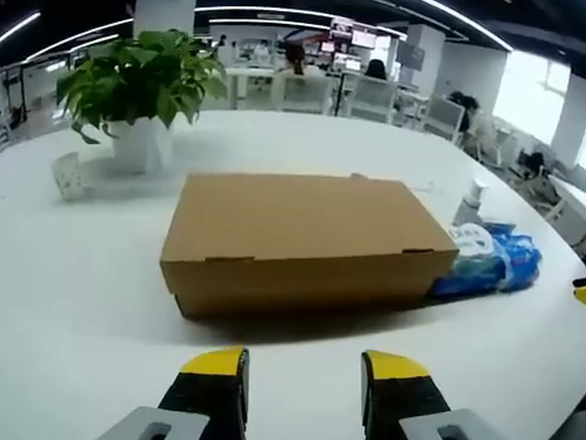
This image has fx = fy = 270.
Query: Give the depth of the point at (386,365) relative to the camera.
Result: 8.7 cm
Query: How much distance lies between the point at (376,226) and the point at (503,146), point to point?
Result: 389.2 cm
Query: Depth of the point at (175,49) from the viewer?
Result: 38.6 cm
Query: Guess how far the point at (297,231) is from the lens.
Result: 23.9 cm
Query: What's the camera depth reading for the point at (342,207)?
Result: 27.9 cm
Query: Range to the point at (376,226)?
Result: 25.9 cm
